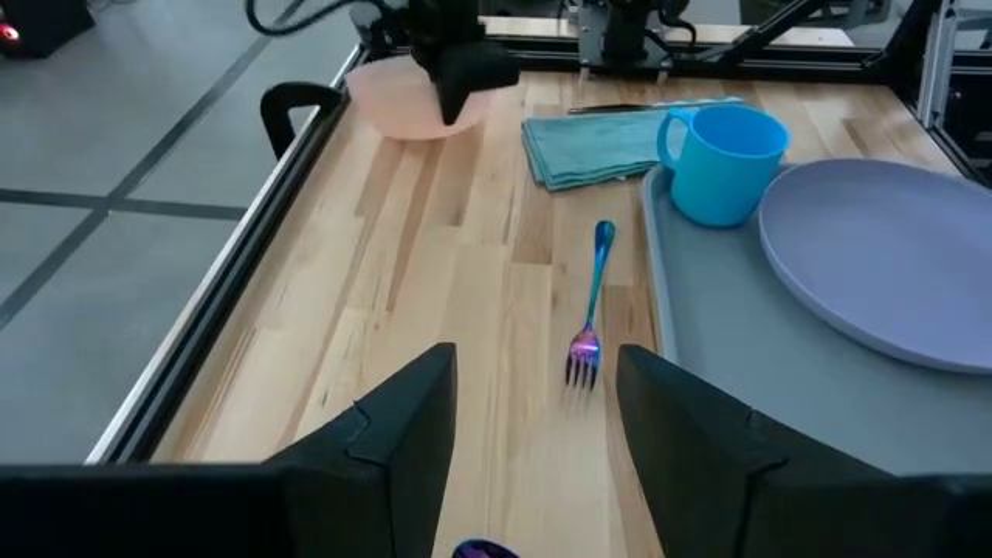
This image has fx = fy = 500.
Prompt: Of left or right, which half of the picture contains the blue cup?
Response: right

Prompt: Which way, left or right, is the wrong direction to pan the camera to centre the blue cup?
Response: left

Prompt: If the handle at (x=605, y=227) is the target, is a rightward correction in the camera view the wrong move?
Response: no

